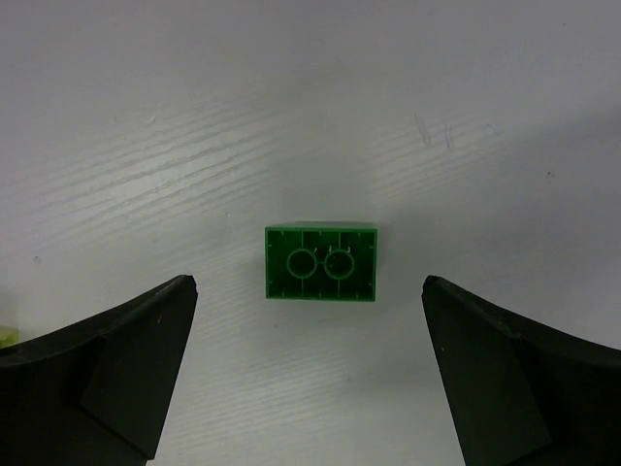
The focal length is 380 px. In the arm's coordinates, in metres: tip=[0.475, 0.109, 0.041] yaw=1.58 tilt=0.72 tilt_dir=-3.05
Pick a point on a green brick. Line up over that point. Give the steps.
Green brick: pixel (315, 261)
Spot straight below the gripper: (310, 274)
Gap right in the picture ≈ 0.002 m
Gap up in the picture ≈ 0.006 m
Picture right, in the arm's axes = (cos(yaw), sin(yaw)) = (cos(1.58), sin(1.58)) = (-0.009, 1.000)
Picture up, in the arm's axes = (-sin(yaw), cos(yaw)) = (-1.000, -0.009)
Move = gap right × picture right + gap up × picture up = 0.002 × (-0.009, 1.000) + 0.006 × (-1.000, -0.009) = (-0.006, 0.002) m
Target = tip + move = (0.475, 0.109) + (-0.006, 0.002) = (0.469, 0.111) m
Distance to move = √((-0.006)² + 0.002²) = 0.006 m
Lined up to begin with (within 0.02 m)? 0.006 < 0.02, so yes
